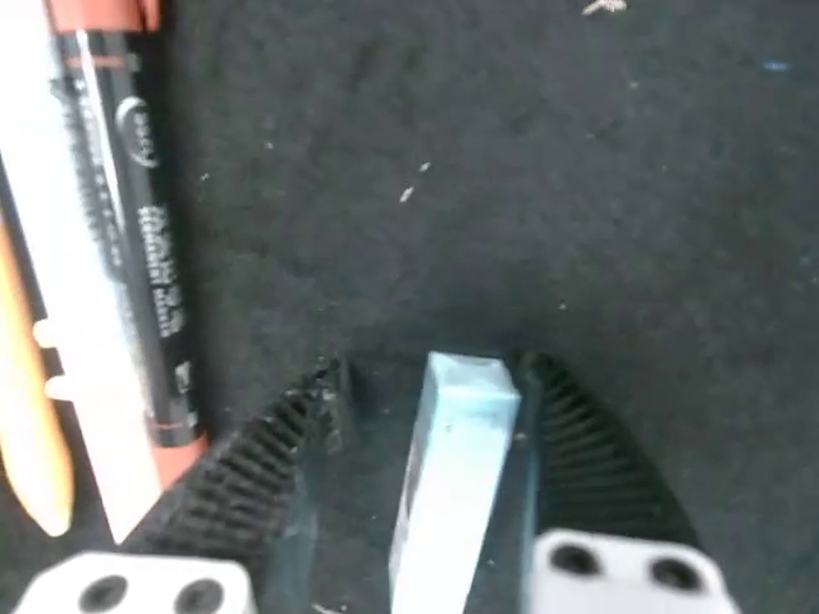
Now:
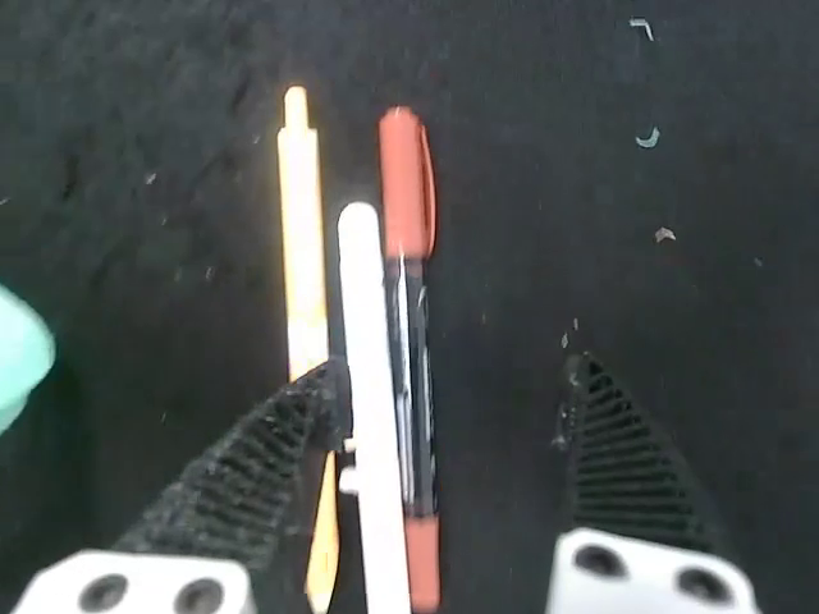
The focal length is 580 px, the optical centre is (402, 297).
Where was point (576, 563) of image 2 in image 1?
on the gripper
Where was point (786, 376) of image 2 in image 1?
[749, 276]
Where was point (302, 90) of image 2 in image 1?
out of view
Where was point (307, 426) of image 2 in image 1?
on the gripper
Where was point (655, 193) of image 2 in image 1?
out of view
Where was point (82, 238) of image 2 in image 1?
out of view
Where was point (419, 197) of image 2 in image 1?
out of view
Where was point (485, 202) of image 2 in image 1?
out of view
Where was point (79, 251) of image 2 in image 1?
out of view
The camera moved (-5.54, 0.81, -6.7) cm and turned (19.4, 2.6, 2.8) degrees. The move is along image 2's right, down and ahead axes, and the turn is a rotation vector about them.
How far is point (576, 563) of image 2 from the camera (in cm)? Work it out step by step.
In image 1: it moves with the camera, so can't triangulate
Depth by eye ≈ 7.6 cm
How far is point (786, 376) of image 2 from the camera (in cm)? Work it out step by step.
In image 1: (749, 276)
Lens distortion: small
Corrected for the turn = (749, 276) rotated by (-19.4, -2.6, -2.8) degrees = (731, 459)
Shift in y = 459 - 376 = 83 px
Pixels from centre = 459 - 297 = 162 px
Depth = (focal length × move down - pixels from centre × move ahead) / shift = (580 × 0.81 - 162 × (-6.7)) / 83 = (469.8 - (-1085.4)) / 83 = 1555.2 / 83 = 18.7 cm
